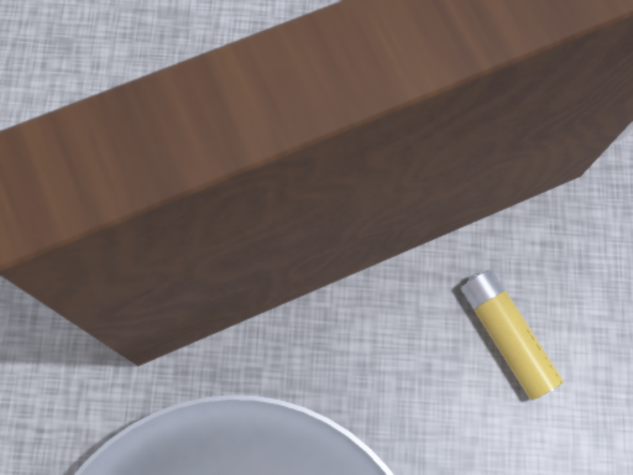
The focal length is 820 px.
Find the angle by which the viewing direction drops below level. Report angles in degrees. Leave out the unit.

74

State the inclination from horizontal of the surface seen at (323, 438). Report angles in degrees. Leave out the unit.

52

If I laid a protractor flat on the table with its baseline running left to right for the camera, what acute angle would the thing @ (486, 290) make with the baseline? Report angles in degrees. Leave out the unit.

60

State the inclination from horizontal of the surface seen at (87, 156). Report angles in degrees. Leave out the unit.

0

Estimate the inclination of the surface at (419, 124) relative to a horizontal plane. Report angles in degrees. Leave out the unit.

90

